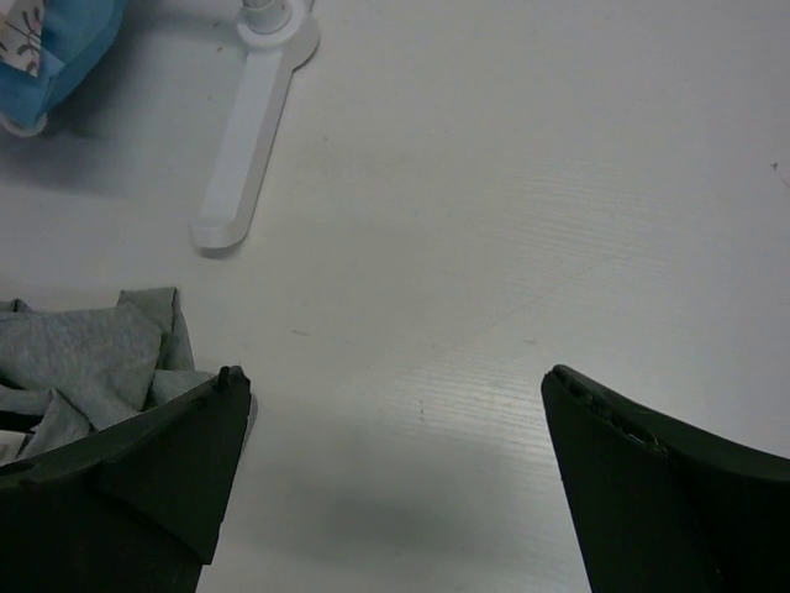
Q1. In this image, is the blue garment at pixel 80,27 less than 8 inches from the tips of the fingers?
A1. no

